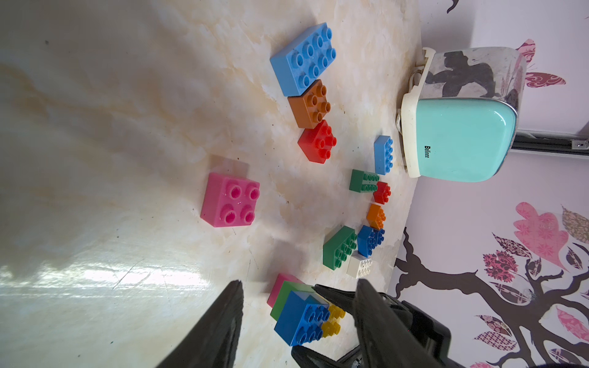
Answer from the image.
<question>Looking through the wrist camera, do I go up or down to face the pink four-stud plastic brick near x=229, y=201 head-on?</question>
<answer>up</answer>
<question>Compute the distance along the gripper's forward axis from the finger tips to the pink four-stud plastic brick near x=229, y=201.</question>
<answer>around 52mm</answer>
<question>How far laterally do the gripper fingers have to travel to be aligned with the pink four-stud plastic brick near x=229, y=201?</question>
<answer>left 44mm</answer>
